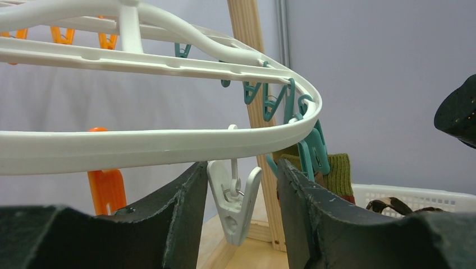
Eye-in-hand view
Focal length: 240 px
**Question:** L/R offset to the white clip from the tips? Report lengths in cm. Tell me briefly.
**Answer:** 0.4 cm to the left.

